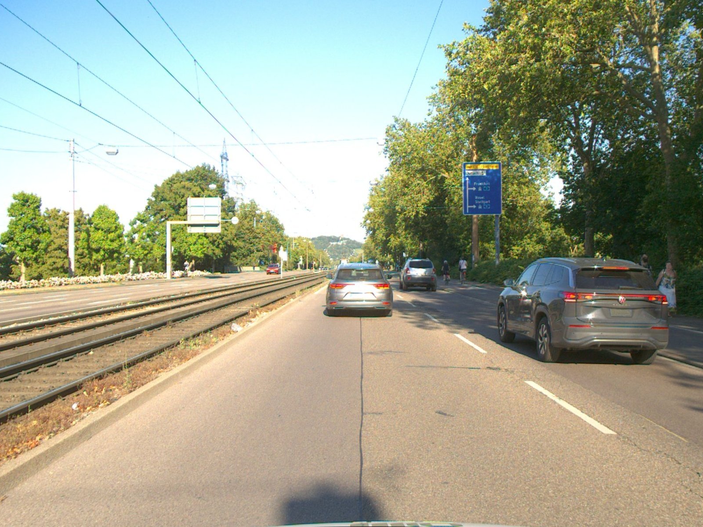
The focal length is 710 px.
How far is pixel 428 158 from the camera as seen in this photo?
57398mm

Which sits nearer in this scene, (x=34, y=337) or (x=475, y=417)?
(x=475, y=417)

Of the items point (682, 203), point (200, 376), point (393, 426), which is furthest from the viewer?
point (682, 203)

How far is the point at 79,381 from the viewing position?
913 cm

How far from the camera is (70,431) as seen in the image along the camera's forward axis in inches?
229

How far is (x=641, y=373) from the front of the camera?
10175 mm

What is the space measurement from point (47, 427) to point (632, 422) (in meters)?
5.51

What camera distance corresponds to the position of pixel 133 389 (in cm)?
841

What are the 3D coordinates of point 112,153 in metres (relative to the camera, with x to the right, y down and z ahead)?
(-13.74, -6.02, 41.07)

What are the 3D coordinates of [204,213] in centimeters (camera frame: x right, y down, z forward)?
(-1565, -507, 7604)

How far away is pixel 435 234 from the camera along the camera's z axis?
243 feet

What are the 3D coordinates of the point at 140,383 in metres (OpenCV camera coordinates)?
(-2.55, 1.38, 8.67)

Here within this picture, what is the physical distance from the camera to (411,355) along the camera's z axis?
1158 centimetres

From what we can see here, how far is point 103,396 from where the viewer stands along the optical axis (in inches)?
298

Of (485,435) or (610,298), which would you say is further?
(610,298)

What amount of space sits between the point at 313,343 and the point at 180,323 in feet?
23.1

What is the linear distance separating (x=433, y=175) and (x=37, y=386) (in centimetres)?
5211

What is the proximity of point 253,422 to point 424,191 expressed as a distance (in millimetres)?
54080

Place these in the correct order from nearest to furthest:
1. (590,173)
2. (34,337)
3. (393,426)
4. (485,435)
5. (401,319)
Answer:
(485,435) → (393,426) → (34,337) → (401,319) → (590,173)

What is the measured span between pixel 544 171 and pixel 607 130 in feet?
83.8

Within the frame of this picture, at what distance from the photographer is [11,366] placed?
34.6ft

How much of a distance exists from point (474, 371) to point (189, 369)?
12.8 feet

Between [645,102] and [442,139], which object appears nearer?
[645,102]
